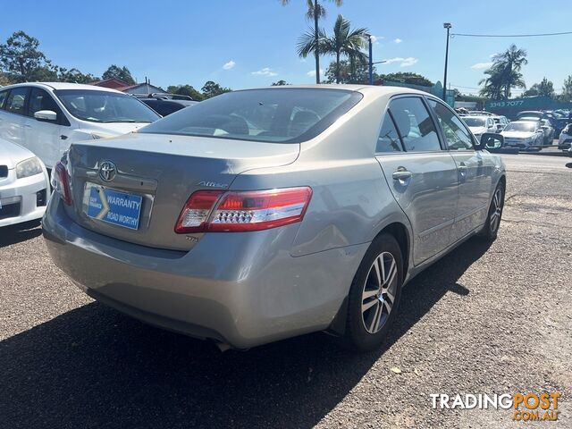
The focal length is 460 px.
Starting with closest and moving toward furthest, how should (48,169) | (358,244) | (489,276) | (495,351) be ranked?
(358,244), (495,351), (489,276), (48,169)

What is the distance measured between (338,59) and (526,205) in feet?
70.8

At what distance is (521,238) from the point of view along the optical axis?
5301mm

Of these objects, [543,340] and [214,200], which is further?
[543,340]

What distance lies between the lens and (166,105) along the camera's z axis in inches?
435

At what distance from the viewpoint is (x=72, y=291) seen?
3.54 metres

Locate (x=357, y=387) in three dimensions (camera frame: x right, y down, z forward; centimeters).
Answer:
(38, 92, 243)

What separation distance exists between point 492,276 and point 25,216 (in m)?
4.56

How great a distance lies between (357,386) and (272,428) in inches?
22.2

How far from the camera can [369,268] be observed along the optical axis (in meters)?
2.51

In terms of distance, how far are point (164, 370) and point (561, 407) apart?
6.80 ft

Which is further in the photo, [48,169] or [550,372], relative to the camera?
[48,169]

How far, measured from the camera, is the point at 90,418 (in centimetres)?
214

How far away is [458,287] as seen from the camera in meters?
3.80

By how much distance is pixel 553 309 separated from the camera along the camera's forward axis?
11.1 ft

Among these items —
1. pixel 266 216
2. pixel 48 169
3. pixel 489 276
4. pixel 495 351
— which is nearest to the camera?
pixel 266 216

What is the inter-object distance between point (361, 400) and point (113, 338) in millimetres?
1571

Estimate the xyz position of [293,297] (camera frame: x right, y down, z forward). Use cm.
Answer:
(3, 38, 210)

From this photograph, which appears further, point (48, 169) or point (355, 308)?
point (48, 169)

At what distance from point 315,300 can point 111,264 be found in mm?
1001

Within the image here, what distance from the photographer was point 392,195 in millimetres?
2688

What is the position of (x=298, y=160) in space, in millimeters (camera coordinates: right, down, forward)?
(63, -262, 2225)

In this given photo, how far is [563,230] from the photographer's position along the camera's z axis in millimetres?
5648
